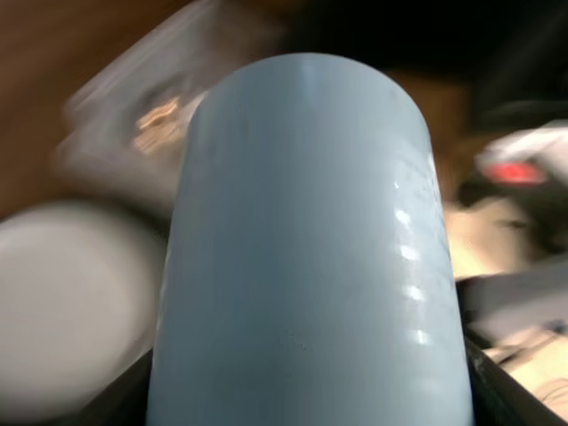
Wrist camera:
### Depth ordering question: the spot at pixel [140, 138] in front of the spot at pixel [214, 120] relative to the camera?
No.

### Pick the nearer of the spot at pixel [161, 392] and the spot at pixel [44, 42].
spot at pixel [161, 392]

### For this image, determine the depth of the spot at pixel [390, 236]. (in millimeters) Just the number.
69

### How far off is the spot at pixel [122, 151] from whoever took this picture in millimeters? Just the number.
506

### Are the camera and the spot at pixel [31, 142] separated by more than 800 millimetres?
No.

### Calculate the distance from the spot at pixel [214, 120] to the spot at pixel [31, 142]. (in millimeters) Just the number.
469

